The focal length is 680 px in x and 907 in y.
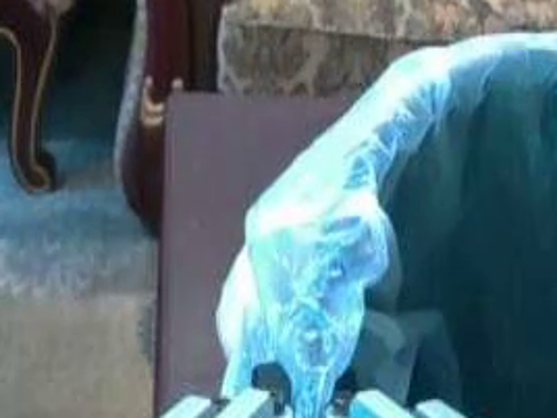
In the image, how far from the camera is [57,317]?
1341 mm

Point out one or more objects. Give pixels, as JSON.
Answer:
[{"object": "bag", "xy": [312, 277]}]

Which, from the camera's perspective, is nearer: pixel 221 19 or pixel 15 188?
pixel 221 19

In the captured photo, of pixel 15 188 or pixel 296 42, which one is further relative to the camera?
pixel 15 188

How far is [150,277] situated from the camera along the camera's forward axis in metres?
1.44

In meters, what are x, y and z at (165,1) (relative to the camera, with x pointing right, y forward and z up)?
(-0.217, 1.277, 0.300)

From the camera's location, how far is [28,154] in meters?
1.50

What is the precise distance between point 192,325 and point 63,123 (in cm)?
110.2

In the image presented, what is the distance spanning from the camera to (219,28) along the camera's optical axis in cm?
132.0

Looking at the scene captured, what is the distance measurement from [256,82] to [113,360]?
48.7 cm

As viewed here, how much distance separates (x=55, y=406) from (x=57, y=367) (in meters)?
0.07

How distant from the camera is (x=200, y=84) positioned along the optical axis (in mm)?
1348

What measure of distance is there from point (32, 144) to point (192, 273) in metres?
0.94

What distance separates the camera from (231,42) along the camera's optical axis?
1.30 metres

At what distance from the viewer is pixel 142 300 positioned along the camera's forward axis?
1394 mm

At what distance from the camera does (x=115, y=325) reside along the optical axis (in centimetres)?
134.4

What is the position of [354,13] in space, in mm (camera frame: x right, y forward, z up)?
(149, 1315, 289)
